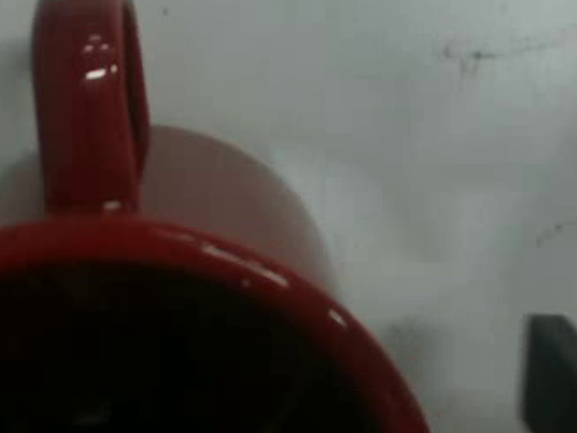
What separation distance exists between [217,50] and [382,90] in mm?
37

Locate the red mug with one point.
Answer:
[152, 271]

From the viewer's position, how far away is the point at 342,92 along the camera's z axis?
234 millimetres

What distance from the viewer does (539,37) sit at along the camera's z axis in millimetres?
234

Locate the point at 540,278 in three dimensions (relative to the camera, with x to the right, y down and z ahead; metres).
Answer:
(0.057, 0.014, 0.252)

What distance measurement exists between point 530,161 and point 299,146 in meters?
0.051

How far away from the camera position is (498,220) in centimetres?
24.7

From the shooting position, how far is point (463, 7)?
23.0 cm

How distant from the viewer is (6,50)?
22.5 cm

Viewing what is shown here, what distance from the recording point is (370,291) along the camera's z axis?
250mm

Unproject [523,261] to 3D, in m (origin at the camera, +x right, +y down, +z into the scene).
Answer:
(0.053, 0.010, 0.251)

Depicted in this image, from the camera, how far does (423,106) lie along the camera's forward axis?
0.237 metres

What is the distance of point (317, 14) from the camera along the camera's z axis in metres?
0.228
